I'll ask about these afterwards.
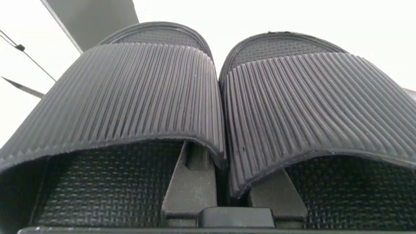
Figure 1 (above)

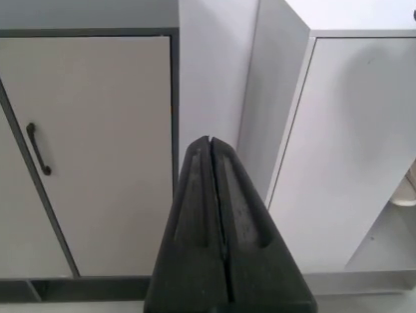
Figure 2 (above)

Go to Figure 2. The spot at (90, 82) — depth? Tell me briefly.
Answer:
Roughly 0.475 meters.
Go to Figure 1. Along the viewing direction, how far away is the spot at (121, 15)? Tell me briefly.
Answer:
About 0.570 meters from the camera.
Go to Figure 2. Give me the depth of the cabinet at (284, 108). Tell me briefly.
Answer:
Around 0.549 meters.
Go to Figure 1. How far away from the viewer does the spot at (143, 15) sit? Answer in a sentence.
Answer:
It's about 0.603 meters away.
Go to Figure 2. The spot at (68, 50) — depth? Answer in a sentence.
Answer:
I'd estimate 0.443 meters.
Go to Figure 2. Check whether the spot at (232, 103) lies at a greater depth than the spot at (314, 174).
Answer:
Yes
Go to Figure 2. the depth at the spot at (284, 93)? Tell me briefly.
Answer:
0.548 meters, roughly.
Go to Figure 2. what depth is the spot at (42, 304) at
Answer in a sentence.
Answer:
It's roughly 0.887 meters from the lens.
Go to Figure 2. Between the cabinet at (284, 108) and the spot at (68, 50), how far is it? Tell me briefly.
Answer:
roughly 0.346 meters
